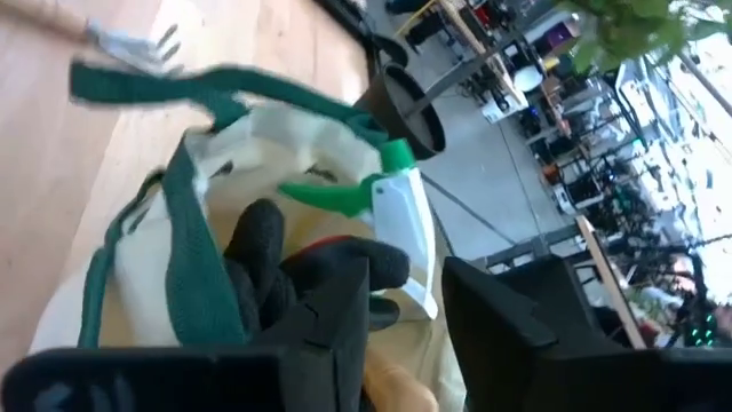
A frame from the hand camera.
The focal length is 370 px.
[request] Which vertical direction, in this photo, should the gripper move to put distance between itself and the small wooden-handled rake near column 145, row 55?
[reply] Down
[request] Express, in the camera's frame, the shift needed to bring the wooden handle near column 60, row 23 to the location of the small wooden-handled rake near column 145, row 55: left/right, up/down, forward/back.
[reply] 2.9cm right, 0.2cm down and 4.7cm forward
